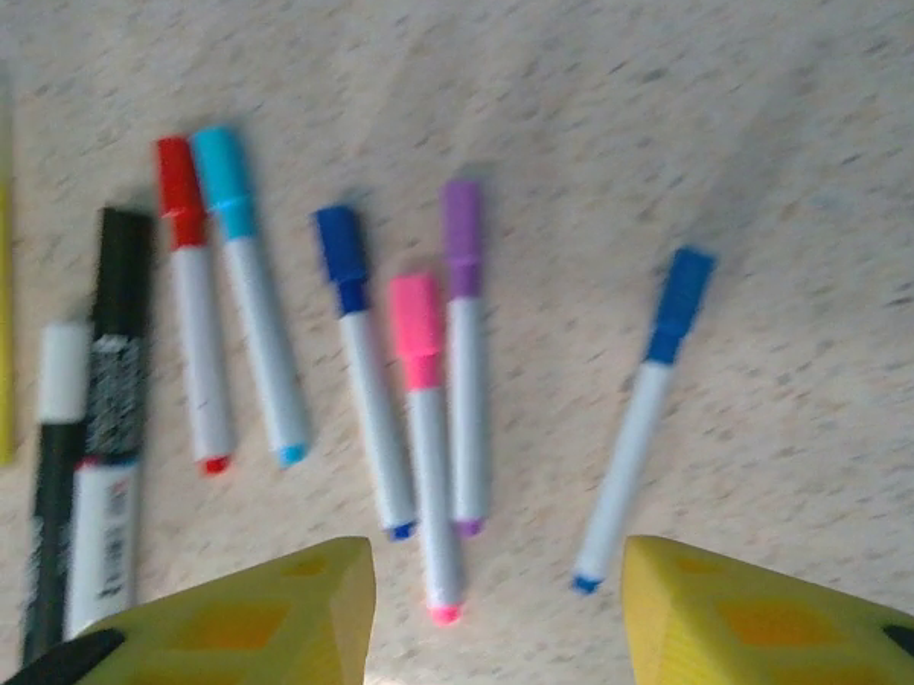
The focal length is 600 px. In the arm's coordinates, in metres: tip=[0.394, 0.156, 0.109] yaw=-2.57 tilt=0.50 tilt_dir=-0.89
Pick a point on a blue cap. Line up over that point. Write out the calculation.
Blue cap: pixel (692, 267)
Where the gripper would land: (514, 467)
Error right in the picture: about 0.052 m
Error up in the picture: about 0.059 m
Picture right, in the arm's axes = (cos(yaw), sin(yaw)) = (cos(-2.57), sin(-2.57)) = (-0.841, -0.541)
Picture up, in the arm's axes = (-sin(yaw), cos(yaw)) = (0.541, -0.841)
Move = error right * picture right + error up * picture up = 0.052 * (-0.841, -0.541) + 0.059 * (0.541, -0.841) = (-0.012, -0.078) m
New position = tip + move = (0.394, 0.156) + (-0.012, -0.078) = (0.382, 0.078) m
Length of the move = sqrt((-0.012)^2 + (-0.078)^2) = 0.079 m
Lined up before moving (within 0.02 m)? 0.079 >= 0.02, so no
